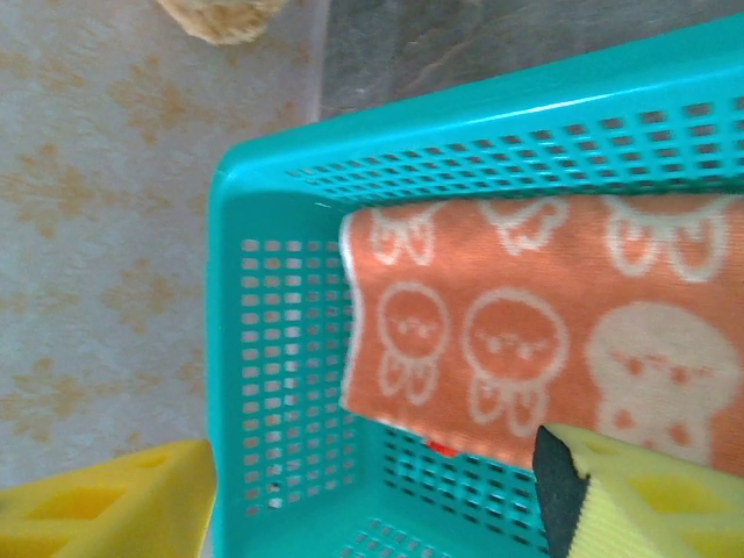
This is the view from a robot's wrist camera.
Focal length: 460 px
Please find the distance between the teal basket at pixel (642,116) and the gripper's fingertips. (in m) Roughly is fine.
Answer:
0.12 m
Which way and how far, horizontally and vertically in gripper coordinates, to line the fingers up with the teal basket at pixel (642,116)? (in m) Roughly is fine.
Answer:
right by 0.08 m, up by 0.06 m
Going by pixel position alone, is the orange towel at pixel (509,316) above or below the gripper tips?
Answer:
above
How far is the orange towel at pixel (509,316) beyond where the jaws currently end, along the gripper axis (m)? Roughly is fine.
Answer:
0.11 m
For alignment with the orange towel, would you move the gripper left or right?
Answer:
right
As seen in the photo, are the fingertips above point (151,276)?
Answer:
no
